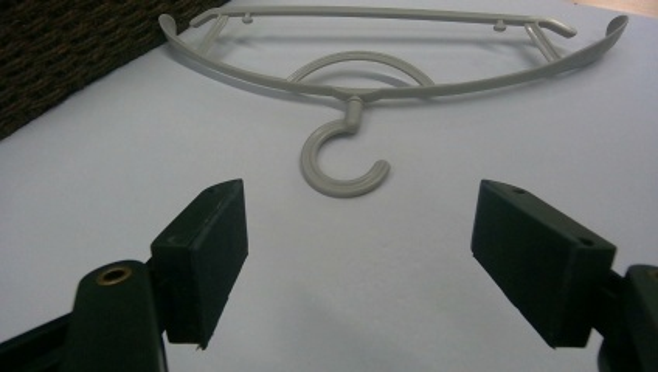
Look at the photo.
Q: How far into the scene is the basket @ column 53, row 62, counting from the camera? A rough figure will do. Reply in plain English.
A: Looking through the camera, the basket @ column 53, row 62 is about 0.29 m away.
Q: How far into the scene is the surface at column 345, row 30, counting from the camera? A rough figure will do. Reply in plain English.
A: Looking through the camera, the surface at column 345, row 30 is about 0.34 m away.
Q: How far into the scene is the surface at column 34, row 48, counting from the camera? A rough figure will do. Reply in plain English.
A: Looking through the camera, the surface at column 34, row 48 is about 0.28 m away.
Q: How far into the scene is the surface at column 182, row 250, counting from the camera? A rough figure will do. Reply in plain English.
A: Looking through the camera, the surface at column 182, row 250 is about 0.07 m away.
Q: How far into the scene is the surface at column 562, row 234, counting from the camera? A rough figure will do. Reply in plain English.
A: Looking through the camera, the surface at column 562, row 234 is about 0.07 m away.
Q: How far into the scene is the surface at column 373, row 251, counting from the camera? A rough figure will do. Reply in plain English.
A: Looking through the camera, the surface at column 373, row 251 is about 0.20 m away.
